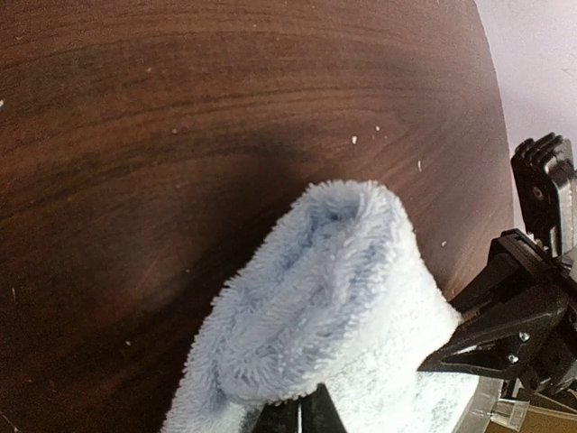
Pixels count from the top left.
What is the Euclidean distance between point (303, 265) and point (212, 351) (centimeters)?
about 3.5 cm

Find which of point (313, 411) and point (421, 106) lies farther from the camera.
point (421, 106)

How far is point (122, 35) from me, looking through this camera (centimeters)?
about 6.4 cm

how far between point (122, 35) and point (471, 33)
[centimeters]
about 41.2 cm

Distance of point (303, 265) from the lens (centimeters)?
about 8.4 cm

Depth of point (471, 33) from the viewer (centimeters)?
about 29.6 cm

